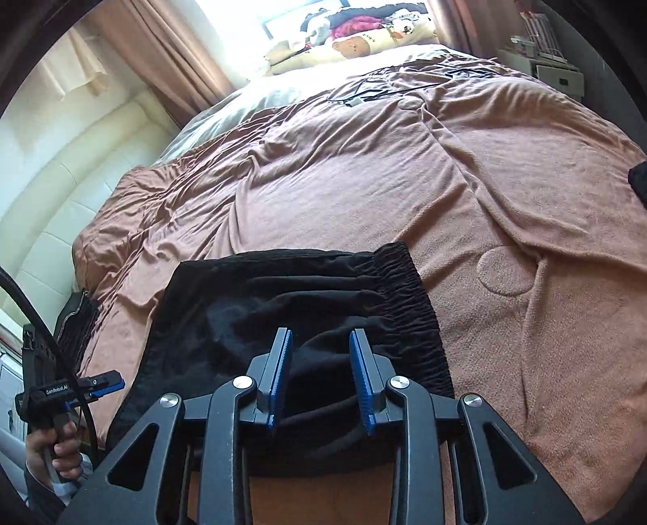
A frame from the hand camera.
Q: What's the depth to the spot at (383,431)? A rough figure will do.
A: 65 millimetres.
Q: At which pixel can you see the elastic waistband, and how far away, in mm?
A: (416,306), 154 millimetres
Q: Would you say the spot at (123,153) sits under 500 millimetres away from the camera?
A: No
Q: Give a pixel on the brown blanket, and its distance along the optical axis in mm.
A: (505,201), 190 millimetres
